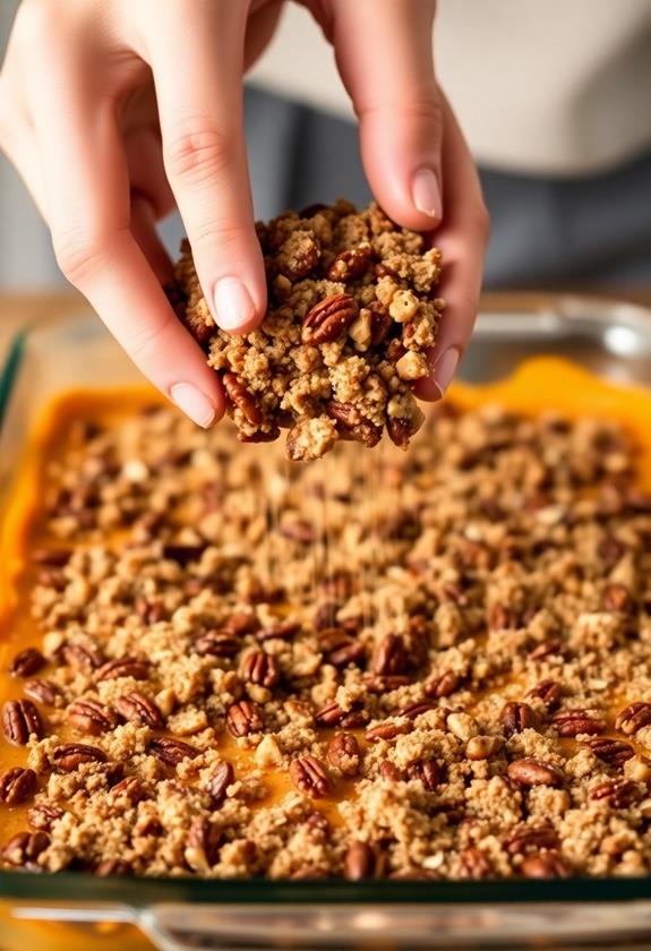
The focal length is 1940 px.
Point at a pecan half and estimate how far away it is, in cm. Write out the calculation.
Pixel: (534, 772)
Endpoints: (506, 768), (564, 778)
Size in the image = √((564 - 506)² + (778 - 768)²) = 59 px
Physical size ≈ 2.5 cm
Distance from the camera = focal length × physical size / size in the image = 1940 × 2.5 / 59 = 82.2 cm
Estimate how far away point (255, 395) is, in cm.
84.2
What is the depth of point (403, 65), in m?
0.847
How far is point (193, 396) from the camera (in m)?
0.829
